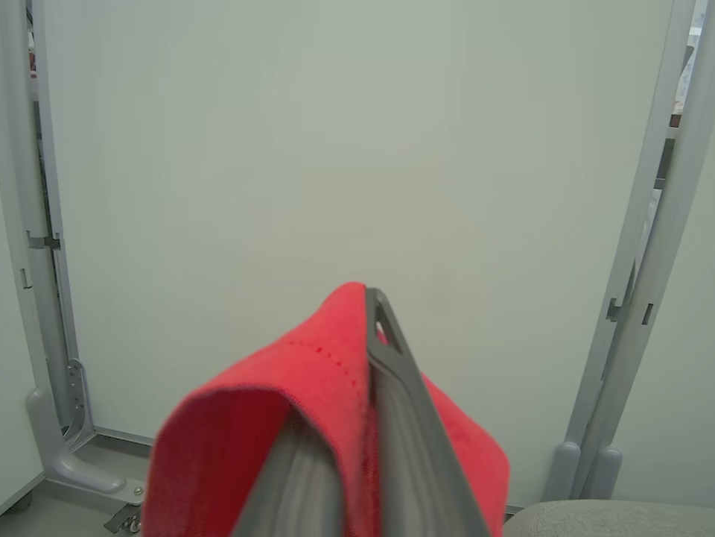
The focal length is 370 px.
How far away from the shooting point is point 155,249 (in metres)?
0.65

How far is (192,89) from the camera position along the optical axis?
562 mm

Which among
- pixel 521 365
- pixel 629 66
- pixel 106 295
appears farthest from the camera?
pixel 106 295

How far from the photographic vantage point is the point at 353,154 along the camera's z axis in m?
0.56

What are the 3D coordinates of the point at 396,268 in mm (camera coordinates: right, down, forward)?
(65, 1, 603)

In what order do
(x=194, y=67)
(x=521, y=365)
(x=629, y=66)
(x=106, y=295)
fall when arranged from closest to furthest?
1. (x=629, y=66)
2. (x=194, y=67)
3. (x=521, y=365)
4. (x=106, y=295)

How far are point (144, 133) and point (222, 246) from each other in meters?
0.23

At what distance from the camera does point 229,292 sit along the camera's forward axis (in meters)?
0.65

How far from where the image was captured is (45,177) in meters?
0.63

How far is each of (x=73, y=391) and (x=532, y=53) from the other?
3.416 ft

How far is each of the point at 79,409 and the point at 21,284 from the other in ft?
1.10

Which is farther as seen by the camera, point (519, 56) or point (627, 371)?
point (627, 371)

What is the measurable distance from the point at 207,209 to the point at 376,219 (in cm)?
29.0

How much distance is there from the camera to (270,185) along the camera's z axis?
1.937 feet

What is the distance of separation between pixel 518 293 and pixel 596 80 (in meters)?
0.32

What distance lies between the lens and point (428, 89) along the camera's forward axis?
0.52 m

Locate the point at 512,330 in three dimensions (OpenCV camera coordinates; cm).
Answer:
(25.3, 10.1, 60.2)

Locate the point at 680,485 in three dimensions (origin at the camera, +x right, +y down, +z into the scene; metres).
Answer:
(0.562, 0.377, 0.617)

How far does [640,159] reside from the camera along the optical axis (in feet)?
1.70

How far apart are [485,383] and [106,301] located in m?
0.72

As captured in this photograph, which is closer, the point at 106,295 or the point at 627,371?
the point at 627,371

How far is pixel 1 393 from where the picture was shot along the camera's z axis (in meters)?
0.55

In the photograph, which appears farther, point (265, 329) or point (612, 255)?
point (265, 329)
